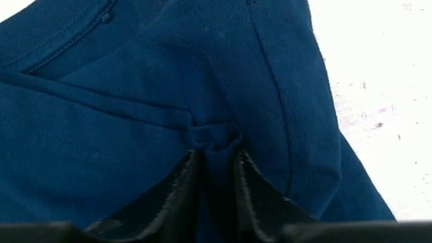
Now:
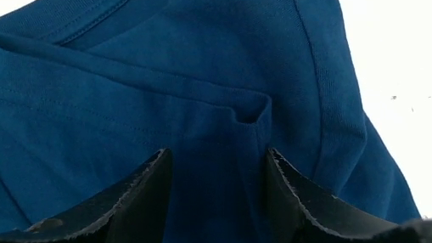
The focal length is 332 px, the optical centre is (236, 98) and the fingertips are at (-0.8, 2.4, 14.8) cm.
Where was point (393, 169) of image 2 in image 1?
[378, 205]
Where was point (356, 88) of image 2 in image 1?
[334, 126]
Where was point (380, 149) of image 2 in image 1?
[363, 184]
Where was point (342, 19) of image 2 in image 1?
[319, 53]
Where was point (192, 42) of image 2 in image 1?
[164, 73]
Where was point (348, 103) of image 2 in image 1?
[319, 144]
